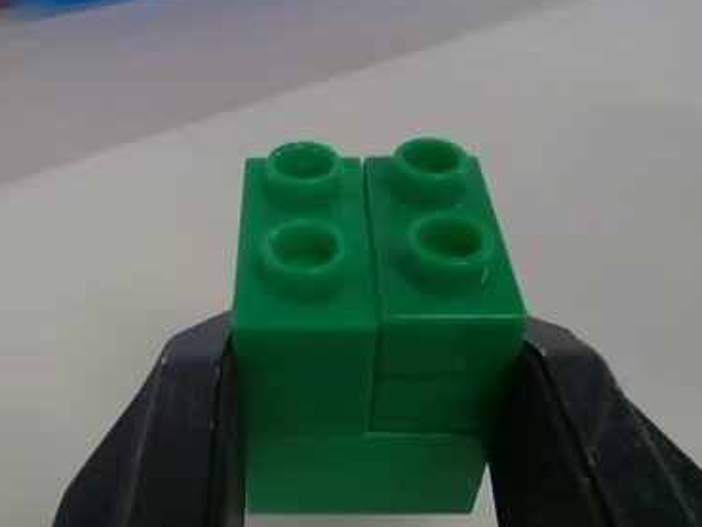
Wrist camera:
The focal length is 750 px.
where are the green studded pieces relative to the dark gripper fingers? The green studded pieces are between the two dark gripper fingers.
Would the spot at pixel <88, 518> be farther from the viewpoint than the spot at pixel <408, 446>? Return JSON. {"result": false}
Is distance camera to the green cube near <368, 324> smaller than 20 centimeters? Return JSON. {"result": true}
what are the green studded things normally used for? They are normally snapped together to build toy structures.
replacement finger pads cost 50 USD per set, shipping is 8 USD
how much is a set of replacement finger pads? 50 USD
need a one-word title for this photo Bricks
